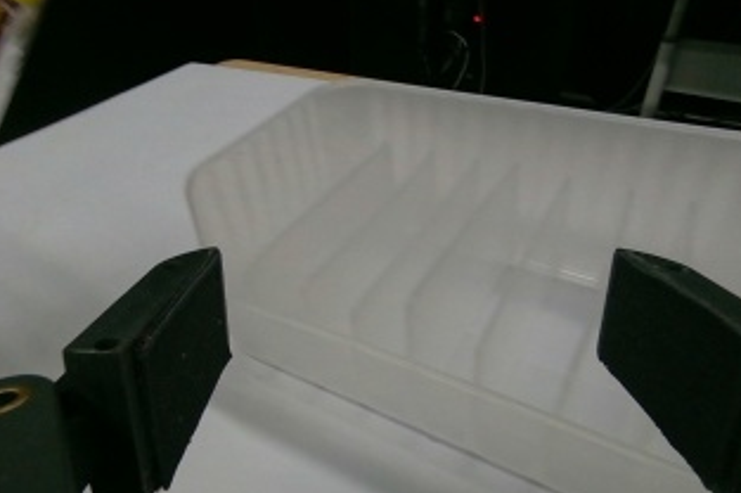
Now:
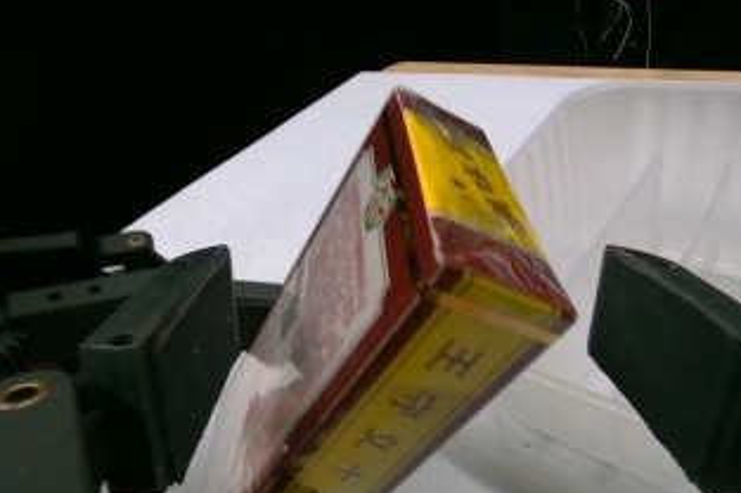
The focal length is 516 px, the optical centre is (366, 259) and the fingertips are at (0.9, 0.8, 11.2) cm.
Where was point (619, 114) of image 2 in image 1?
[357, 108]
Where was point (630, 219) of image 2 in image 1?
[356, 191]
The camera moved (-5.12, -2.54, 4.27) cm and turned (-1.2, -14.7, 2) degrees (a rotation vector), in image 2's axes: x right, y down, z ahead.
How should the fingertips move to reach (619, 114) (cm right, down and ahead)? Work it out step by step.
Match in image 1: (357, 108)
Lens distortion: small
With the camera's turn undone = (357, 108) rotated by (1.2, 14.7, -2) degrees = (486, 90)
Parallax in x = 486 − 619 = -133 px
Pixels from centre = 486 − 366 = 120 px
Depth = (focal length × move right − pixels from centre × move ahead) / parallax = (516 × (-5.12) − 120 × 4.27) / (-133) = (-2641.92 − 512.4) / (-133) = -3154.32 / (-133) = 23.7 cm
Right of the camera = (x − centre x) × depth / focal length = (619 − 366) × 23.7 / 516 = 11.6 cm
Down from the camera = (y − centre y) × depth / focal length = (114 − 259) × 23.7 / 516 = -6.7 cm
From the fingertips = (right, down, depth) − fingertips = (11.6, -6.7, 23.7) − (0.9, 0.8, 11.2) = (10.7, -7.5, 12.5) cm
Between the fingers? no
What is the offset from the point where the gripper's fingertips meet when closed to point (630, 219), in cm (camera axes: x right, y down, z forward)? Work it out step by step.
Match in image 1: (356, 191)
Lens distortion: small
With the camera's turn undone = (356, 191) rotated by (1.2, 14.7, -2) degrees = (488, 176)
Parallax in x = 488 − 630 = -142 px
Pixels from centre = 488 − 366 = 122 px
Depth = (focal length × move right − pixels from centre × move ahead) / parallax = (516 × (-5.12) − 122 × 4.27) / (-142) = (-2641.92 − 520.94) / (-142) = -3162.86 / (-142) = 22.3 cm
Right of the camera = (x − centre x) × depth / focal length = (630 − 366) × 22.3 / 516 = 11.4 cm
Down from the camera = (y − centre y) × depth / focal length = (219 − 259) × 22.3 / 516 = -1.7 cm
From the fingertips = (right, down, depth) − fingertips = (11.4, -1.7, 22.3) − (0.9, 0.8, 11.2) = (10.5, -2.5, 11.1) cm
Between the fingers? no
